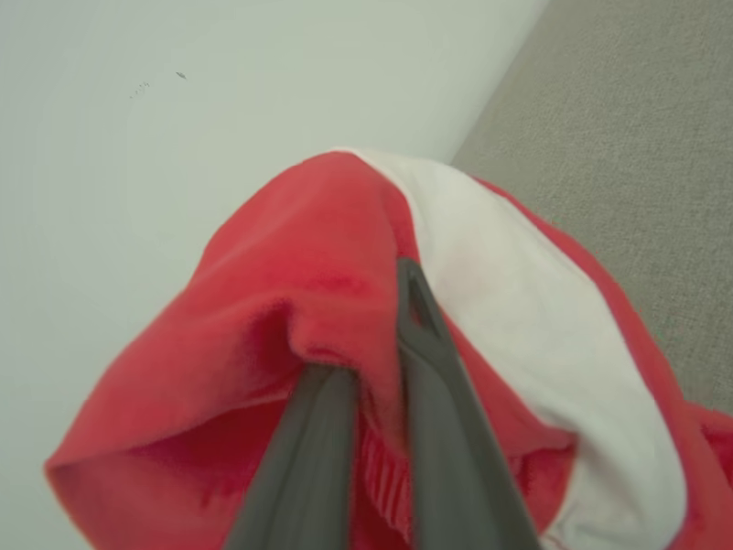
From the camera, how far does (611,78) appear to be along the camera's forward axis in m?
0.33

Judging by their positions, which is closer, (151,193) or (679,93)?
(679,93)

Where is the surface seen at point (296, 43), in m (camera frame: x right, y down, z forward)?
(-0.061, -0.204, 0.388)

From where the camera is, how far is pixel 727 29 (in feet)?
0.93

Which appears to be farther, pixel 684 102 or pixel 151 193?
pixel 151 193

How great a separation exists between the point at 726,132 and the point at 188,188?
0.37 metres

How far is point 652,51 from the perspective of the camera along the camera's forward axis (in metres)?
0.32

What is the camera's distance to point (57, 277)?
33.7 centimetres

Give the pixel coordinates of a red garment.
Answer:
[288,297]

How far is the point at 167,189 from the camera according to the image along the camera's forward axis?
14.34 inches

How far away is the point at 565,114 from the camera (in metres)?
0.35

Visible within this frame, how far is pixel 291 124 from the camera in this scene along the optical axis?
0.41 m

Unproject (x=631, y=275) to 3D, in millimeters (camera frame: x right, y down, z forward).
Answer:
(143, 0, 244)

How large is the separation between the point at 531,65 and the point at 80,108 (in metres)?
0.38

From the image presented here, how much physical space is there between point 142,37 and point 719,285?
392mm

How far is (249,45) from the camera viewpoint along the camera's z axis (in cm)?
36.6

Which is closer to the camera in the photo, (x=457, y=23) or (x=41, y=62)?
(x=41, y=62)
